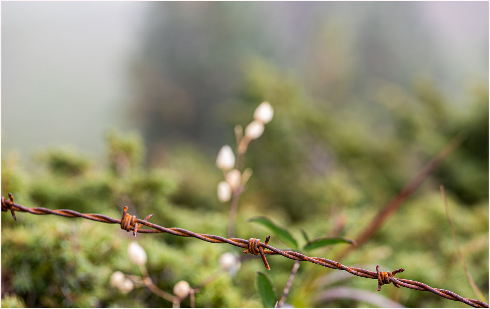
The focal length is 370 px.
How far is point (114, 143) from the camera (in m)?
0.504
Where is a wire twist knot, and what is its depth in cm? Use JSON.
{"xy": [258, 249], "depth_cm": 25.2}
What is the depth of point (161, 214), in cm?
52.4
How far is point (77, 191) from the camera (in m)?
0.523
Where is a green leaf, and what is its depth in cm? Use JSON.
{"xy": [327, 242], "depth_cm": 30.1}
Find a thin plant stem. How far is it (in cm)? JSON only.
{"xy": [404, 194], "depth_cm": 38.8}
